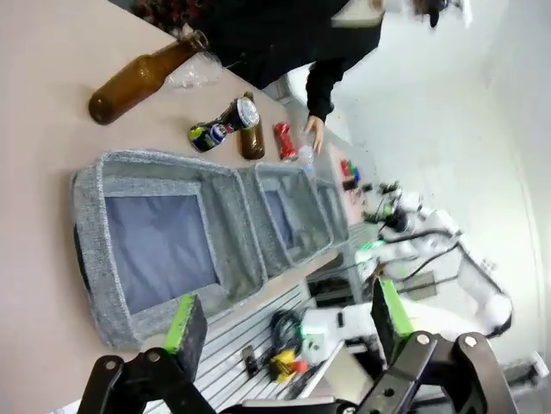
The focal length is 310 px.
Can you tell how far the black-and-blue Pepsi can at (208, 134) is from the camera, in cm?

56.0

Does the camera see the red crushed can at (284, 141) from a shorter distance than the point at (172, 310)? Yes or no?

no

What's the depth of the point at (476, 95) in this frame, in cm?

299.9

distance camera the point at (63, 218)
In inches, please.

12.1

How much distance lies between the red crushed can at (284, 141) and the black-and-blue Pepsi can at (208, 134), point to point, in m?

0.422

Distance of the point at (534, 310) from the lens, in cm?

266.6

